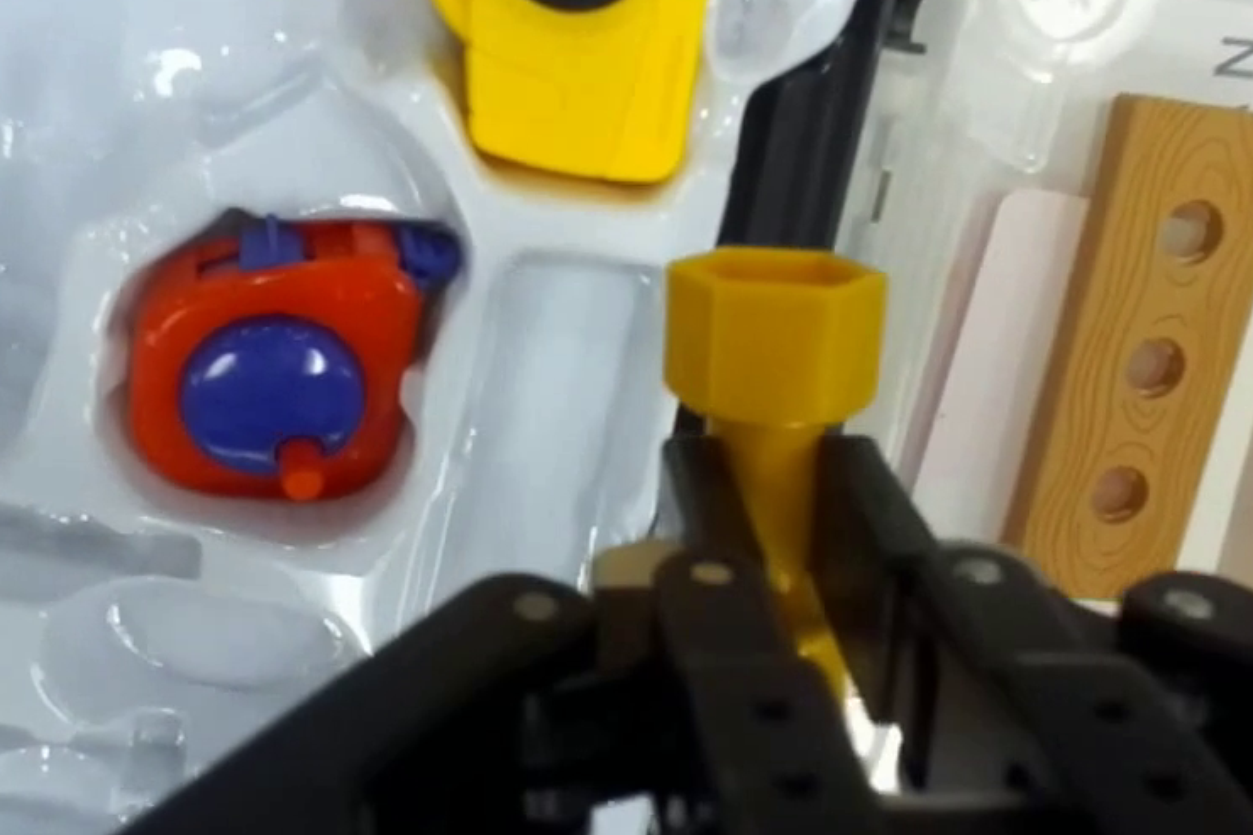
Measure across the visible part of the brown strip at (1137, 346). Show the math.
Real span ≈ 3.8 cm
Endpoints: (1060, 327), (1231, 369)
Span in pixels = √((1231 − 1060)² + (369 − 327)²) = 176 px
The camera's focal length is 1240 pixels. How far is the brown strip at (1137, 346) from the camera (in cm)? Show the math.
Depth = focal length × real span ÷ span in pixels = 1240 × 3.8 ÷ 176 = 26.8 cm
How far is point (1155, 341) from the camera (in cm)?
27.0
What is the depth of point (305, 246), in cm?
22.5
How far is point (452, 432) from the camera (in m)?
0.228
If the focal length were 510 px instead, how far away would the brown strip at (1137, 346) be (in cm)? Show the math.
Depth = focal length × real span ÷ span in pixels = 510 × 3.8 ÷ 176 = 11.0 cm
